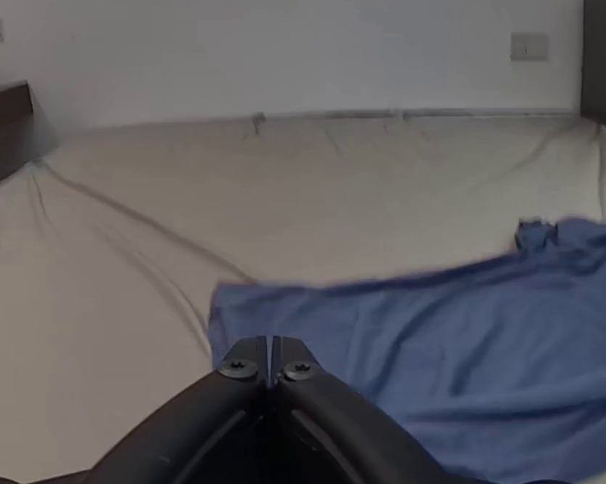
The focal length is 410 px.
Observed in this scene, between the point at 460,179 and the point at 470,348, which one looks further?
the point at 460,179

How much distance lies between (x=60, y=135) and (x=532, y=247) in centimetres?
168.1

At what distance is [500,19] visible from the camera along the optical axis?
1267 mm

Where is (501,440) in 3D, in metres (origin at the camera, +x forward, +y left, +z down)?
(0.330, -0.179, 0.186)

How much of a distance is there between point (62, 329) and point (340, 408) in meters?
0.515

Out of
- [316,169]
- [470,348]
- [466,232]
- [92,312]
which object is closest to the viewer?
[470,348]

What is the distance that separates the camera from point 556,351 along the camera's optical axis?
417mm

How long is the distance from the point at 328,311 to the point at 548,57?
1460 millimetres

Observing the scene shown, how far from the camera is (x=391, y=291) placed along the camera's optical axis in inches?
21.37

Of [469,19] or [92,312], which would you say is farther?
[469,19]

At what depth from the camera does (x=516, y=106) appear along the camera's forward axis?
1430mm

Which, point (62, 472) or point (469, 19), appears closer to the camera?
point (62, 472)

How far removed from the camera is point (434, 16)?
126.8 cm

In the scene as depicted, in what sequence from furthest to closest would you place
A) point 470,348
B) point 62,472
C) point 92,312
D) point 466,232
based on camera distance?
point 466,232, point 92,312, point 470,348, point 62,472

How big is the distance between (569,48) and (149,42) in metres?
1.638

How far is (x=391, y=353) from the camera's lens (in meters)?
0.443

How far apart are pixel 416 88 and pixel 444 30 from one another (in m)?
0.240

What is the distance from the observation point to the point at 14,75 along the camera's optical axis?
4.379 ft

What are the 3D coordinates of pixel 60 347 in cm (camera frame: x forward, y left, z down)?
(45.2, 29.5, 14.3)

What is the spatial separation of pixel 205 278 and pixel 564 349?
18.83 inches

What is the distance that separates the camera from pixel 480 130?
1.190 m

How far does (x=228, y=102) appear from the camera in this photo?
142.4 cm

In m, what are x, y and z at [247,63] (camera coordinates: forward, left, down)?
(1.353, 0.191, -0.626)
